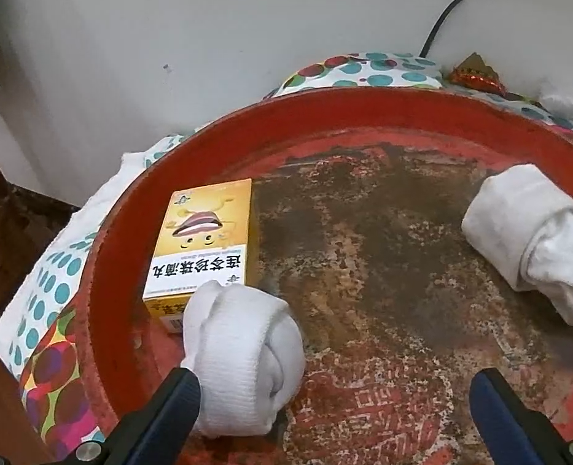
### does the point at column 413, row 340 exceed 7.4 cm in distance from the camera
yes

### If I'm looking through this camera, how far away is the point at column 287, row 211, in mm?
Looks like 245 mm.

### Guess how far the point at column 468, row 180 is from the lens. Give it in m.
Looks like 0.245 m.

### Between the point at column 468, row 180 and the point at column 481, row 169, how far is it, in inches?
Approximately 0.8 in.

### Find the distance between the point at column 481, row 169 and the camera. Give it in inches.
I'd say 9.9 in.

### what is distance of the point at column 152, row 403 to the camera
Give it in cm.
I'd say 8.7 cm.

